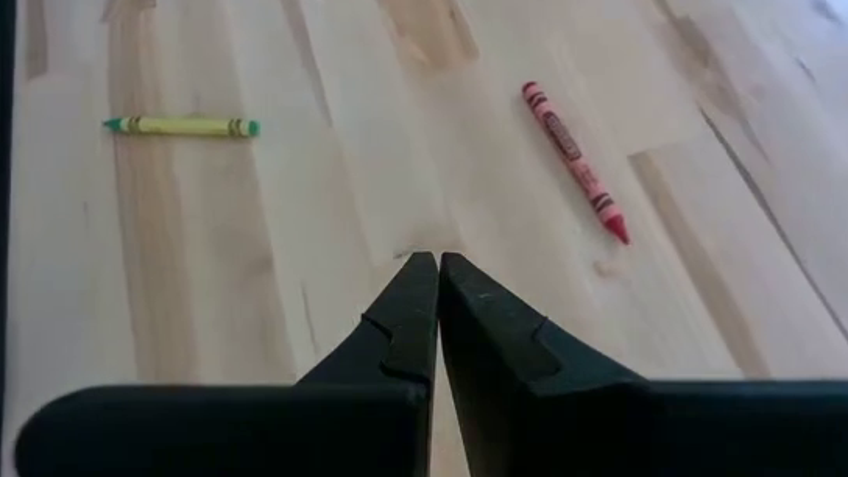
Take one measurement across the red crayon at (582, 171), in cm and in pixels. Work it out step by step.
Physical span ≈ 9.3 cm
Opposite edges: (527, 83), (628, 244)
Apparent span = √((628 − 527)² + (244 − 83)²) = 190 px
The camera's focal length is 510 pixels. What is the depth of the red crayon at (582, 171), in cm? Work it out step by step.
Distance from the camera = focal length × physical span / apparent span = 510 × 9.3 / 190 = 25.0 cm
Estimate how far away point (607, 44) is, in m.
0.27
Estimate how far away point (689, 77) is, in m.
0.25
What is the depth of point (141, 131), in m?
0.28
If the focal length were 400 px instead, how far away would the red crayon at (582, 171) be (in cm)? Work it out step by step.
Distance from the camera = focal length × physical span / apparent span = 400 × 9.3 / 190 = 19.6 cm
